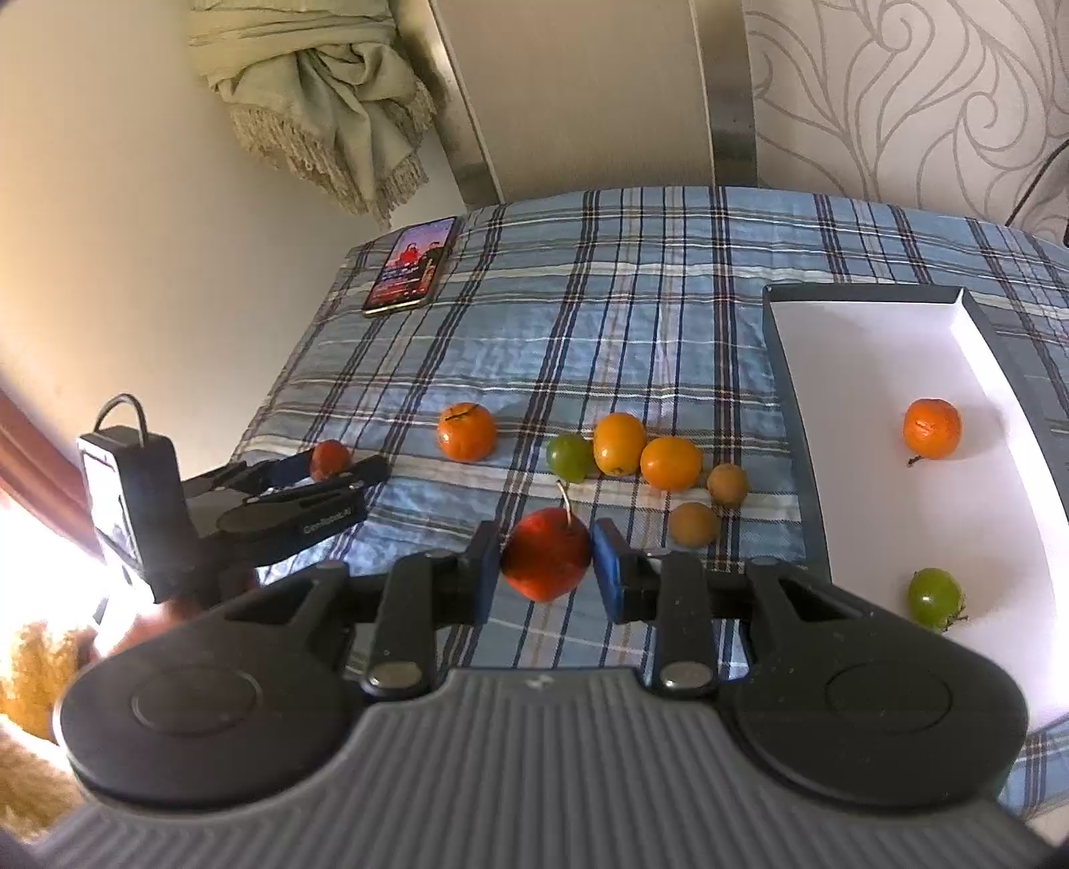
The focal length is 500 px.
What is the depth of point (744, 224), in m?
0.414
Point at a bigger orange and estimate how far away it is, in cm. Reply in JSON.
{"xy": [933, 420], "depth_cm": 21.6}
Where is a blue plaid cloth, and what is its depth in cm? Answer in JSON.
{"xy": [573, 309], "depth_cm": 40.3}
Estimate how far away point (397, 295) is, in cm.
47.9
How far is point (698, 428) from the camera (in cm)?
29.8
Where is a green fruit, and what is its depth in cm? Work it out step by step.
Location: (569, 454)
Opposite edges: (570, 434), (570, 482)
Span in pixels = 482 - 434 = 48 px
Real span ~ 2.8 cm
Distance = focal length * real span / span in pixels = 500 * 2.8 / 48 = 29.2 cm
